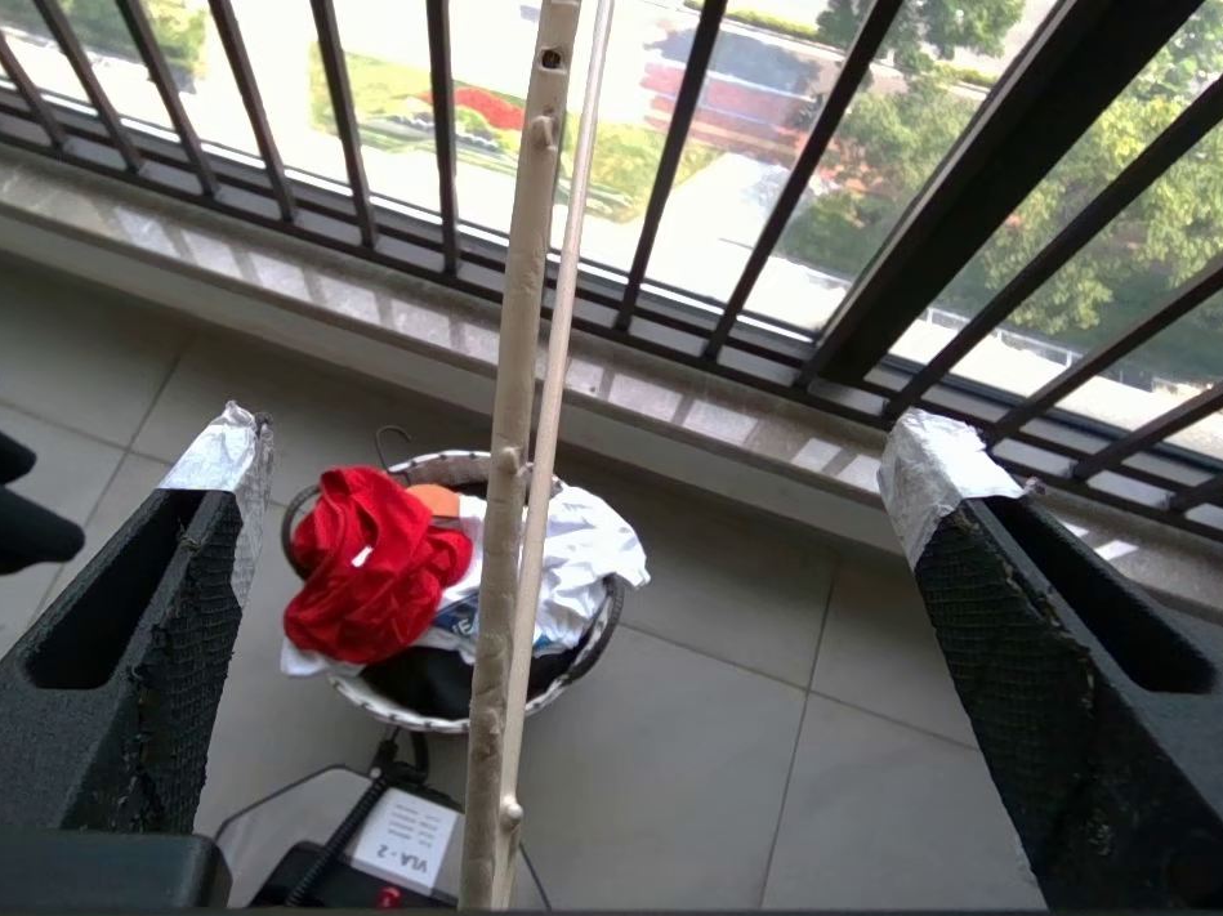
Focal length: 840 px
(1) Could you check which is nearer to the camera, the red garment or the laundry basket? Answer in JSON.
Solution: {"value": "red garment"}
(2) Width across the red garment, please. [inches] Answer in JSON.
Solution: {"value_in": 7.6}
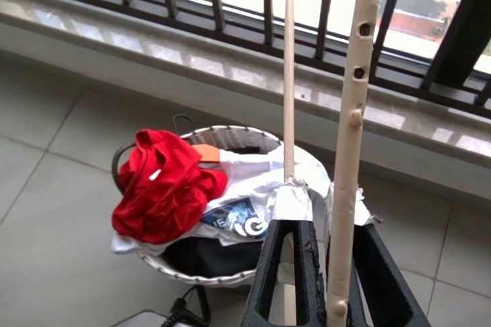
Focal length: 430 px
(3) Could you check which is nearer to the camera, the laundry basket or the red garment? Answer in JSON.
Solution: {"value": "red garment"}
